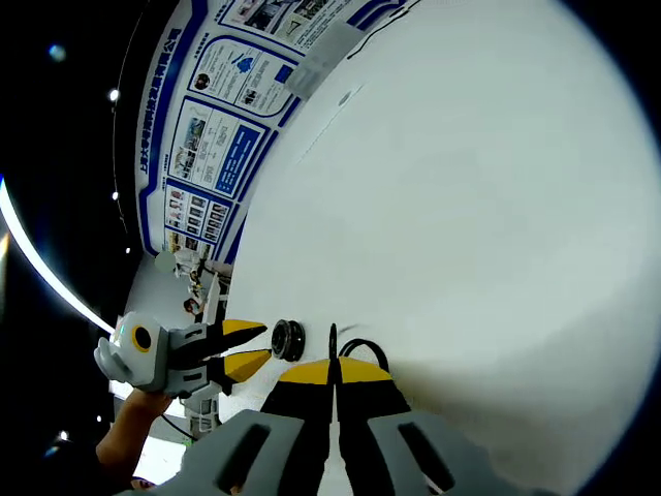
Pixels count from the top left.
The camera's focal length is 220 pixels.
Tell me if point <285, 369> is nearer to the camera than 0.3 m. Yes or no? Yes
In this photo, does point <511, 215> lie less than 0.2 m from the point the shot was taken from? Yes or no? Yes
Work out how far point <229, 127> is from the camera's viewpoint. Roughly 1.801 m
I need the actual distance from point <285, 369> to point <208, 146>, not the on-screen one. Roughly 2.562 m
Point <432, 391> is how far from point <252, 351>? Roughly 0.159 m
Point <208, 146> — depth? Roughly 1.914 m
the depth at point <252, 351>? Roughly 0.181 m
